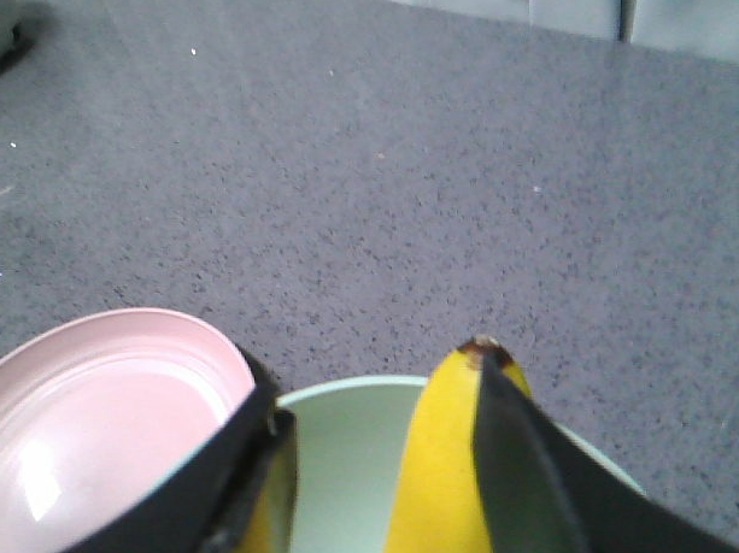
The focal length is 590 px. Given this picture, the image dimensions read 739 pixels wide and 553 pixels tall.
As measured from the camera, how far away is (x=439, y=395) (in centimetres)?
13.0

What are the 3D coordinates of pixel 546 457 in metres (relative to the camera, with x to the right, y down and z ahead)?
(0.024, 0.025, 0.083)

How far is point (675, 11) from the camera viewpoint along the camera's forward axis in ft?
1.55

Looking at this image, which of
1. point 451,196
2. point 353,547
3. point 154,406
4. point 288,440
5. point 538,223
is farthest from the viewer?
point 451,196

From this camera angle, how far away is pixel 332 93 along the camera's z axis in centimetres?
54.8

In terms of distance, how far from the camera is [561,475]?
7.9 centimetres

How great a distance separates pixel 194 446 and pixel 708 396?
0.26m

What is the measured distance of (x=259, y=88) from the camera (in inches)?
22.67

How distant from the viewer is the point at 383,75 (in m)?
0.55

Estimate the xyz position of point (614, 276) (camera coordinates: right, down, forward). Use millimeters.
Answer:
(145, 0, 354)

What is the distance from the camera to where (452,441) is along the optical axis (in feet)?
0.40

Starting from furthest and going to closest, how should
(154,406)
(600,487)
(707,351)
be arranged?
(154,406), (707,351), (600,487)

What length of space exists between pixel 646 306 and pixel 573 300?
0.04 meters

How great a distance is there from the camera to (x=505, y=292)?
0.36 meters

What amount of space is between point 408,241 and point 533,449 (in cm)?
32.2

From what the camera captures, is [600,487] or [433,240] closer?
[600,487]

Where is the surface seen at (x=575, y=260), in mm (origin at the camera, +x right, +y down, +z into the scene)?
(127, -10, 368)

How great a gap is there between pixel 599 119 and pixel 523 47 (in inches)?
5.13

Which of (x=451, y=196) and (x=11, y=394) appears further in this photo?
(x=451, y=196)

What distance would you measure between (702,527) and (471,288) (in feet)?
0.55

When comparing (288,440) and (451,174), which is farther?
(451,174)

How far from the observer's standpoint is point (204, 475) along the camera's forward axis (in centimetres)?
8.1

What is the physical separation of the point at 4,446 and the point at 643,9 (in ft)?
1.81
